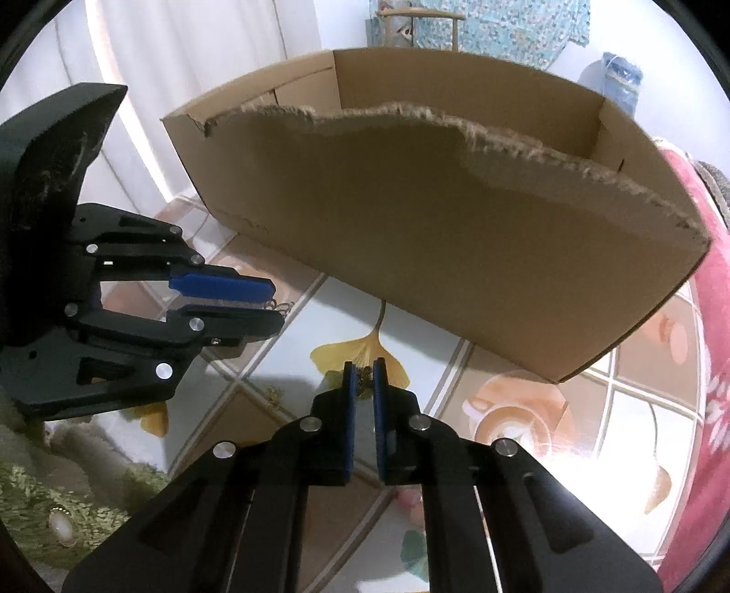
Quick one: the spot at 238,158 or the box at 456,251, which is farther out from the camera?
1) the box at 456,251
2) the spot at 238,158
2
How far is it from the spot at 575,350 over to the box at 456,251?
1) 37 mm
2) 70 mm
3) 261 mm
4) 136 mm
2
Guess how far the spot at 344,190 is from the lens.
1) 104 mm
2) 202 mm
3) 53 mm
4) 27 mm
1
